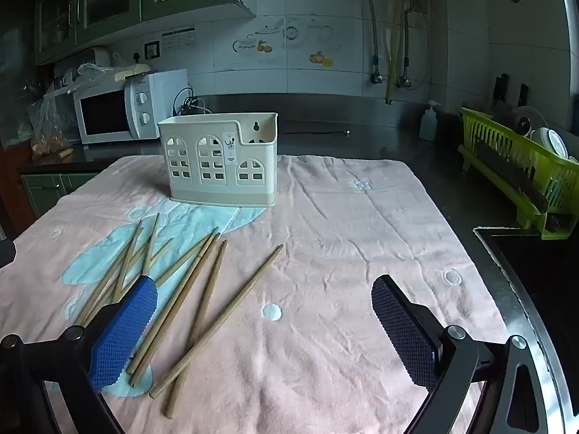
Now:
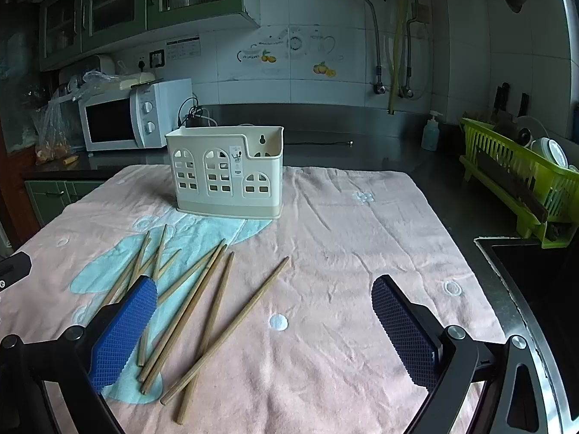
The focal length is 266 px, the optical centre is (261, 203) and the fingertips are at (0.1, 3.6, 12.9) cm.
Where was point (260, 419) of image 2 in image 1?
[252, 413]
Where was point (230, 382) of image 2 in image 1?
[222, 374]
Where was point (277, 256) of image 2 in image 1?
[272, 244]
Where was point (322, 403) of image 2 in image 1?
[317, 396]
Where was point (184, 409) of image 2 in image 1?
[173, 402]
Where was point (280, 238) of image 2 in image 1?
[275, 226]
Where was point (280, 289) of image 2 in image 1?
[274, 277]
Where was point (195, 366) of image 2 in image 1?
[185, 357]
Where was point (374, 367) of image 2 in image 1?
[372, 359]
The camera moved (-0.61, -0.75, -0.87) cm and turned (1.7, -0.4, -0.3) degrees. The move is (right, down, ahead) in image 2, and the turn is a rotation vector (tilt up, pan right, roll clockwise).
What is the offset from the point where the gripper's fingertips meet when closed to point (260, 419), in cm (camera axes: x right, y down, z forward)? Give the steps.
Same point in image 1: (252, 413)
Lens distortion: too large to triangulate
Depth by eye ≈ 16.3 cm
Right of the camera ≈ -0.1 cm
Down from the camera ≈ 17.6 cm
From the fingertips = (right, down, depth) − fingertips = (-0.1, 17.6, 16.3) − (0.1, 3.6, 12.9) = (-0.2, 14.0, 3.4) cm
Between the fingers? no
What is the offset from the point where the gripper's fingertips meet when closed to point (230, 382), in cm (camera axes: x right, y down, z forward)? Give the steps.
Same point in image 1: (222, 374)
Lens distortion: too large to triangulate
Depth by eye ≈ 19.7 cm
Right of the camera ≈ -2.8 cm
Down from the camera ≈ 16.1 cm
From the fingertips = (right, down, depth) − fingertips = (-2.8, 16.1, 19.7) − (0.1, 3.6, 12.9) = (-2.9, 12.5, 6.8) cm
Between the fingers? no
